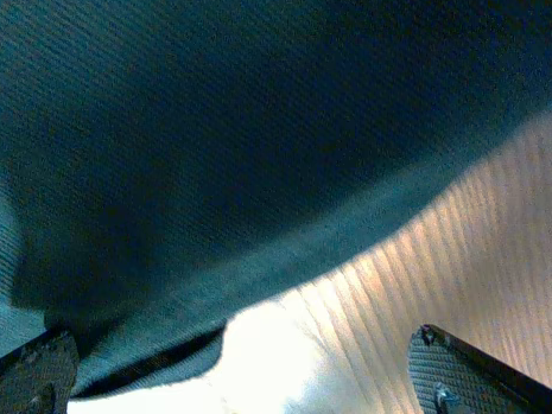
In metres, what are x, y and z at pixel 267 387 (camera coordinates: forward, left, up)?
(0.209, 0.005, -0.099)

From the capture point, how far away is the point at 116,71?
0.348 feet

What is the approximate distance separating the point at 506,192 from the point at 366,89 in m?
0.077

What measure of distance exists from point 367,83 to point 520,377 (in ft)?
0.277

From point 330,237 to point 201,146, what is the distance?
6.1 cm

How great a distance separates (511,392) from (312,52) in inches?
3.60

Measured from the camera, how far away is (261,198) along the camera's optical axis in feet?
0.428

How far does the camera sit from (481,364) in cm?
7.3

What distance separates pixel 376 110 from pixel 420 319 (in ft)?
0.374

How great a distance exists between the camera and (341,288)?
17.5 centimetres

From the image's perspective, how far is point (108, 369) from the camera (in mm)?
161

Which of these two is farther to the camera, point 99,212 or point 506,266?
point 506,266

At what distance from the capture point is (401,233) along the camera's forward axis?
6.40 inches

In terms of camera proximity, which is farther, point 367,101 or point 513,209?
point 513,209

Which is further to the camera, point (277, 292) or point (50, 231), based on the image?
point (277, 292)

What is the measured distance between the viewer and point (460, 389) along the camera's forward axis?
0.258 ft

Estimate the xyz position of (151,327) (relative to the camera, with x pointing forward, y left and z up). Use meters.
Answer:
(0.151, 0.050, -0.049)

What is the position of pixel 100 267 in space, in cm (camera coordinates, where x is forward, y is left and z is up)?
(13.5, 6.4, -2.2)

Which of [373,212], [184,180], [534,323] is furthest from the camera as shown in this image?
[534,323]

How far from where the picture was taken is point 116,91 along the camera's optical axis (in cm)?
10.9

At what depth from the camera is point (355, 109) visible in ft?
0.400

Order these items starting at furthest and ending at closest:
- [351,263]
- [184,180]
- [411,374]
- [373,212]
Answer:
1. [351,263]
2. [373,212]
3. [184,180]
4. [411,374]

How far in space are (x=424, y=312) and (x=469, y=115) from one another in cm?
9.8
